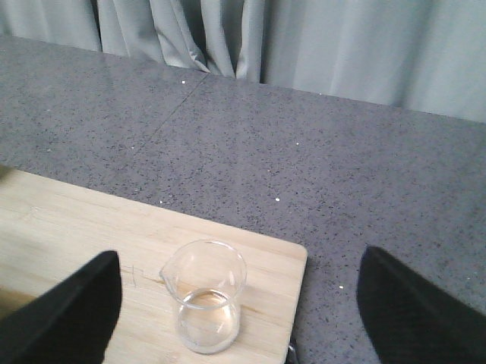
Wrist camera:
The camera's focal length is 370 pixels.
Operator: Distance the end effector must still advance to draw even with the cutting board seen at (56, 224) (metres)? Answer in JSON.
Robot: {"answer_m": 0.192}
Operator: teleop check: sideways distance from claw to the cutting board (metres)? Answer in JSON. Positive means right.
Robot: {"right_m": -0.161}
